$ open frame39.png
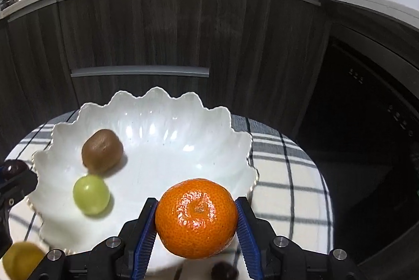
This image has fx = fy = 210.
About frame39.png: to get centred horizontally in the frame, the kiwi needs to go right.
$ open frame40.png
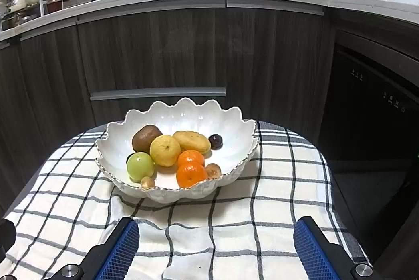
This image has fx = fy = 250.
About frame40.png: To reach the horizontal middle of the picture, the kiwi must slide right.
